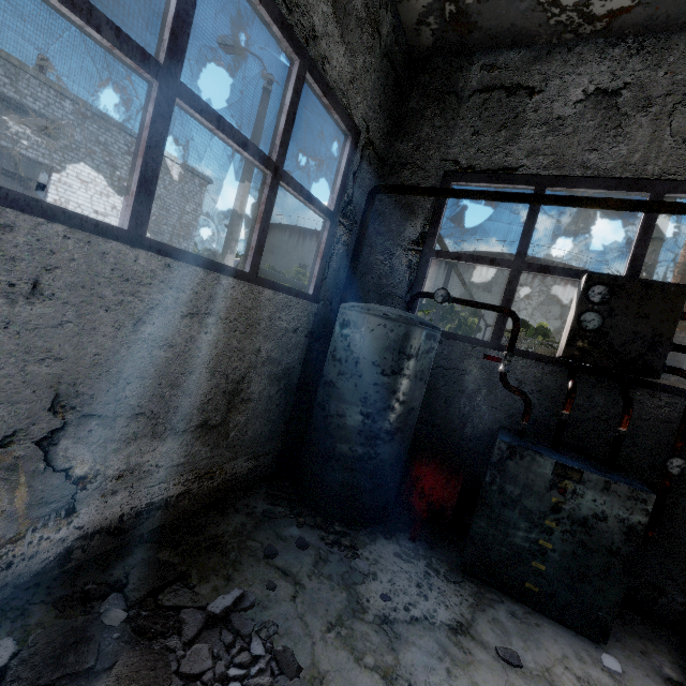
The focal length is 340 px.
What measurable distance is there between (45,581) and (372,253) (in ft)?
17.5

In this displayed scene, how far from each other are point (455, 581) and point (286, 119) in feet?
17.3

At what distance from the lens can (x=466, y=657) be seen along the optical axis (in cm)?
288

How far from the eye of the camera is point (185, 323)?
3.12 m

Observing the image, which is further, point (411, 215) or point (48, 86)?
point (48, 86)

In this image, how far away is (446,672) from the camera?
2703 mm

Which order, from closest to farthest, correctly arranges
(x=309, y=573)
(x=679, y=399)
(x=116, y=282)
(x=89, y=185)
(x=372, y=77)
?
1. (x=116, y=282)
2. (x=309, y=573)
3. (x=679, y=399)
4. (x=372, y=77)
5. (x=89, y=185)

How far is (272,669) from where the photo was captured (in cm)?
238

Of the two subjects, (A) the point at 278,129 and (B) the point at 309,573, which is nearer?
(B) the point at 309,573

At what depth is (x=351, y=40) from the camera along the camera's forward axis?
13.5 feet

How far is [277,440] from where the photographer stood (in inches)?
197

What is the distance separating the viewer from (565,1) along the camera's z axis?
418 centimetres

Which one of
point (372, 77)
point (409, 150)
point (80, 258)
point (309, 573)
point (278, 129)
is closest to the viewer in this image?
point (80, 258)

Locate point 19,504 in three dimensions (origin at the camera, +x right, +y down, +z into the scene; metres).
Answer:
(-2.20, 1.10, 2.33)

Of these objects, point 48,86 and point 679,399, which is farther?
point 48,86

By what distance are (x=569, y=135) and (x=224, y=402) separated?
561cm

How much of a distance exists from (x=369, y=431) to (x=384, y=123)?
4652 millimetres

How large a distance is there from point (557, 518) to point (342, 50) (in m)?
5.75

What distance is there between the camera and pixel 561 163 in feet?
15.2

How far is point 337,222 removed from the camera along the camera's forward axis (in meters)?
4.93

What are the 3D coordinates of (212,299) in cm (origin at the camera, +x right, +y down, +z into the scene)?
(-126, -42, 332)

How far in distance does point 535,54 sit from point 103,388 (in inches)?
265

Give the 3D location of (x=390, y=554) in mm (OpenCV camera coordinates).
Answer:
(551, 2445, 3961)
